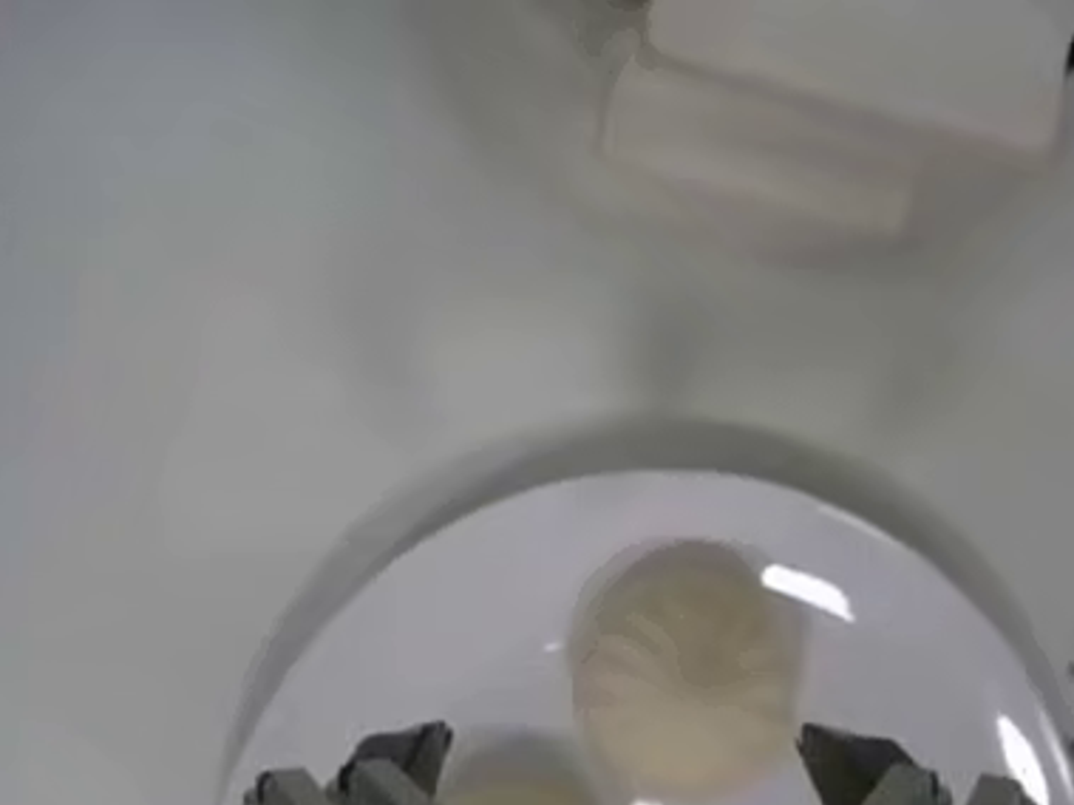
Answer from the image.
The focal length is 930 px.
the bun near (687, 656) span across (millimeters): 87
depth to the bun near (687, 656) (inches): 13.3
